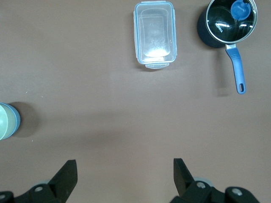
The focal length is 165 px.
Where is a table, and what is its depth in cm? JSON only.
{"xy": [125, 171], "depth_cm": 65.0}
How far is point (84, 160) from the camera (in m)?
0.643
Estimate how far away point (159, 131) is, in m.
0.639
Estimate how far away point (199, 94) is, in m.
0.633
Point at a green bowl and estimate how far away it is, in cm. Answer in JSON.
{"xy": [3, 120], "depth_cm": 54.2}
